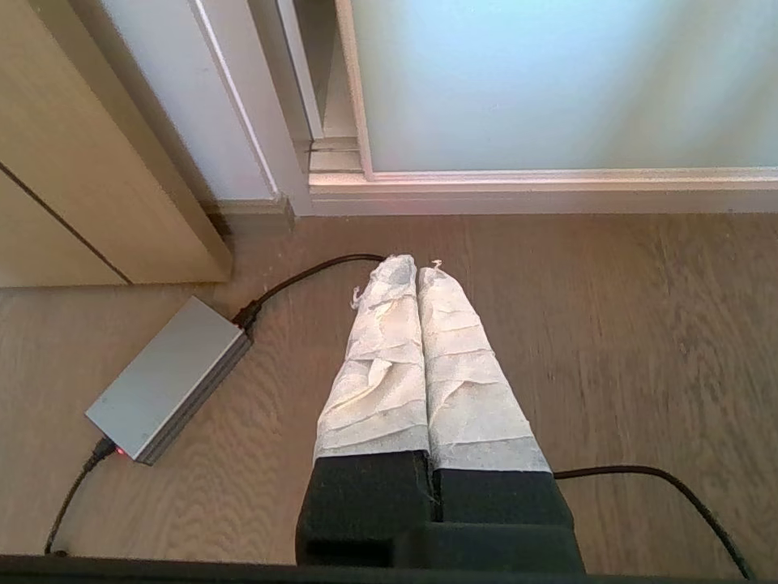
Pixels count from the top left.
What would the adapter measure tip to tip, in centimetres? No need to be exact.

Around 20 cm long.

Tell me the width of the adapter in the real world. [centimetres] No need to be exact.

Somewhere near 11 cm.

